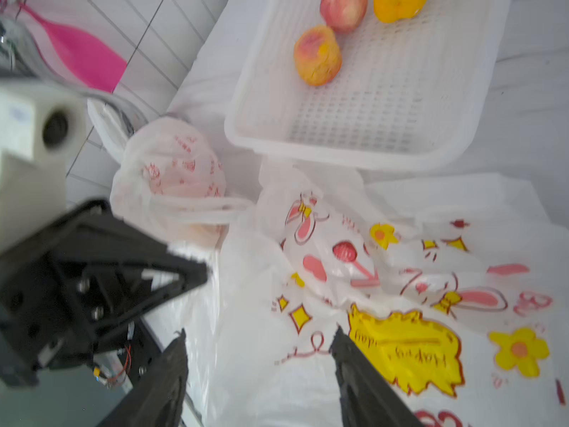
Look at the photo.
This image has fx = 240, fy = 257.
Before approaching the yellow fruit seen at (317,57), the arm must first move 79 millimetres right and 122 millimetres up.
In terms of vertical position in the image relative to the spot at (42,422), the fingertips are further up.
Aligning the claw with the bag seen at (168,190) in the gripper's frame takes 137 millimetres left and 41 millimetres down.
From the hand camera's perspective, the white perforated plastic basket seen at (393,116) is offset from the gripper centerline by 52 millimetres up.
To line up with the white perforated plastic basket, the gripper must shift right.
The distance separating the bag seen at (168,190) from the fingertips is 300 millimetres.
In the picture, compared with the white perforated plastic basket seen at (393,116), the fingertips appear lower.
